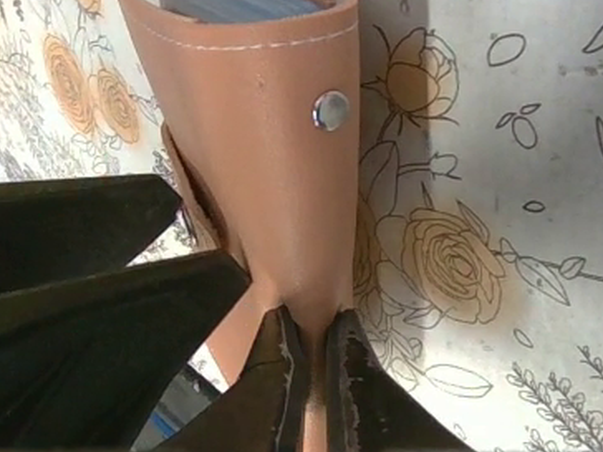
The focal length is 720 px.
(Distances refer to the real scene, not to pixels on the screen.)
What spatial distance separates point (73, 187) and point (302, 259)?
0.06 metres

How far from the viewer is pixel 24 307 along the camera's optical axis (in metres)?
0.12

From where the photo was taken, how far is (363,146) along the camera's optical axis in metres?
0.15

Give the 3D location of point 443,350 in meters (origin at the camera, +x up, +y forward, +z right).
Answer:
(-0.028, 0.160, 0.032)

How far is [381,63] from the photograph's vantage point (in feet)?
0.45

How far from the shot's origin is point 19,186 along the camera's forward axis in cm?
15.7

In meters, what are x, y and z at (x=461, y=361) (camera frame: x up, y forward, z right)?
(-0.030, 0.157, 0.035)

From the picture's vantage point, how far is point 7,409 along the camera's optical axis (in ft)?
0.42

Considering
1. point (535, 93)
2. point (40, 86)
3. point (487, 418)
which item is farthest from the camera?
point (40, 86)

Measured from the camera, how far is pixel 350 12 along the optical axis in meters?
0.12

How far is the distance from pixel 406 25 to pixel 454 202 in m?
0.04

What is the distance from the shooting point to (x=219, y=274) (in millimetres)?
146

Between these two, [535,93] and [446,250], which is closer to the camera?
[535,93]

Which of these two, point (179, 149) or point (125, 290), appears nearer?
point (125, 290)

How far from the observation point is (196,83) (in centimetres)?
12.5

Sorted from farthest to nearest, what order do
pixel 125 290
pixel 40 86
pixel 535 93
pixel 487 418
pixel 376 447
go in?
pixel 40 86 → pixel 487 418 → pixel 125 290 → pixel 535 93 → pixel 376 447

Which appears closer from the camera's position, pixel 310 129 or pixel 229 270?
pixel 310 129

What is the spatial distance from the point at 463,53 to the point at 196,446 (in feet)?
0.26

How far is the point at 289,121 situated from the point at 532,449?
0.09 metres

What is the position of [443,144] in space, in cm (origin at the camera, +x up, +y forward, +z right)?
(1.5, 13.4, 2.7)

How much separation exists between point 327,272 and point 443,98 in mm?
39

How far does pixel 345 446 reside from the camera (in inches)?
3.11

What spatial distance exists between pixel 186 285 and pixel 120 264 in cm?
4.0
